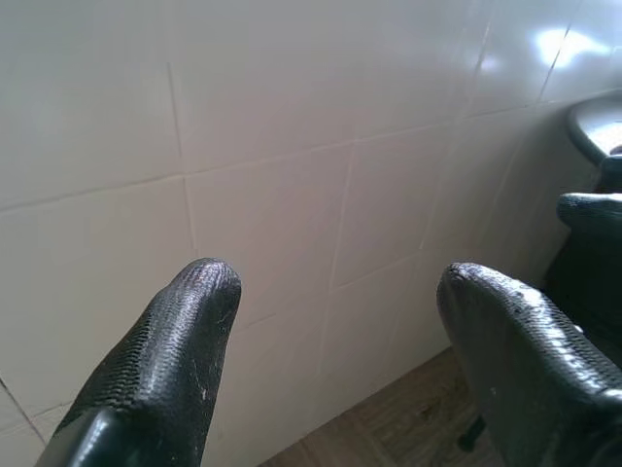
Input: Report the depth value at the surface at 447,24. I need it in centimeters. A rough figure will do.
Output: That's 41cm.
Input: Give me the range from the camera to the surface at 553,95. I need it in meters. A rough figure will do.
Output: Close to 0.62m.
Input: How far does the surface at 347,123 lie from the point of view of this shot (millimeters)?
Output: It's roughly 412mm from the lens.
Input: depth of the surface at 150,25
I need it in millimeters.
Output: It's about 264mm away.
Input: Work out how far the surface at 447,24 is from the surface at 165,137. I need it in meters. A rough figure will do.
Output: That's roughly 0.31m.
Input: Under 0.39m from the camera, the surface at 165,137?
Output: yes
